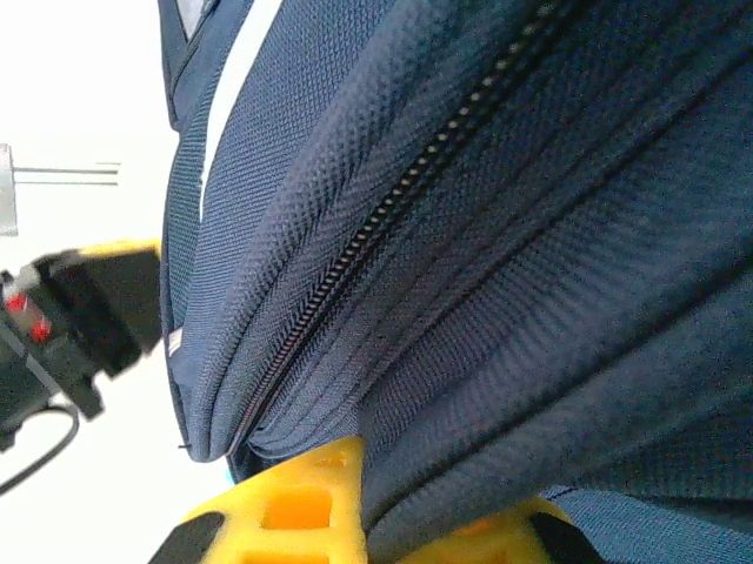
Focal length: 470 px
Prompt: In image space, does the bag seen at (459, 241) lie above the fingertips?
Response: yes

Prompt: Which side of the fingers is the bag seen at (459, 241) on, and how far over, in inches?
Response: 0.4in to the right

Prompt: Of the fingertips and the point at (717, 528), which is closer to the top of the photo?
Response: the fingertips

